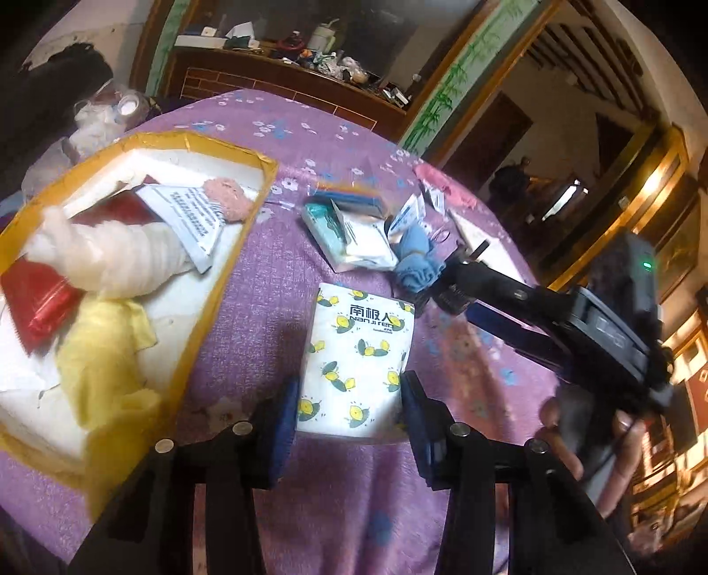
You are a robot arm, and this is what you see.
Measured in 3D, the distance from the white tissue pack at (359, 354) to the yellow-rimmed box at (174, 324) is 12 cm.
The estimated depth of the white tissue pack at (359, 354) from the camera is 11 cm.
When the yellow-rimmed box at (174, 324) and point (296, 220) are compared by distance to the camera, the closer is the yellow-rimmed box at (174, 324).
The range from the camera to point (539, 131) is 301 cm.
